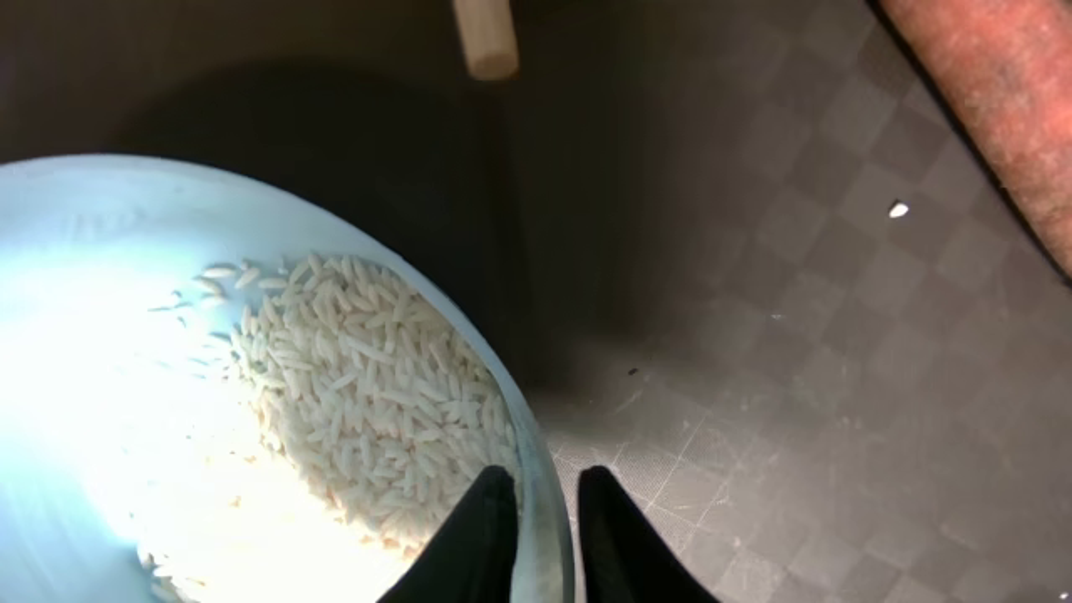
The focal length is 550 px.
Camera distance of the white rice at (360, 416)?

4.4 inches

